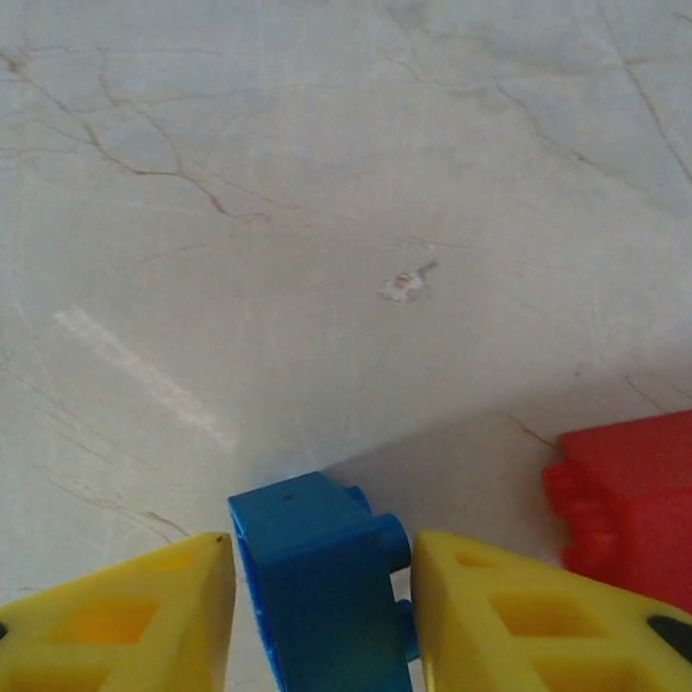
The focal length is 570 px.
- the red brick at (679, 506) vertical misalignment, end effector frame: 0.8 inches up
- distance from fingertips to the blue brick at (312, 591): 0.4 inches
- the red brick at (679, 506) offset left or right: 1.9 inches right
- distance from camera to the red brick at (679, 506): 3.0 inches
